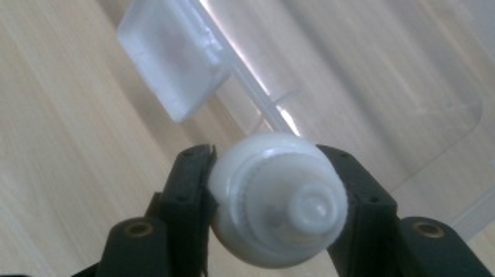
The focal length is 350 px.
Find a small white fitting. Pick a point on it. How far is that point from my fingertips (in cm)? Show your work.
Where the fingertips would meet: at (256, 168), depth ~ 11.2 cm
Small white fitting: at (275, 184), depth ~ 7.3 cm
Ahead = object depth - fingertip depth = 7.3 - 11.2 = -3.9 cm
Right of the fingertips ~ 0.1 cm
Down from the fingertips ~ 0.1 cm
Straight-line distance = sqrt(ahead**2 + right**2 + down**2) = sqrt((-3.9)**2 + 0.1**2 + 0.1**2) = 3.9 cm
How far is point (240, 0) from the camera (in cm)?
27.0
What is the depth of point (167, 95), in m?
0.200
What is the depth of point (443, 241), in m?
0.065
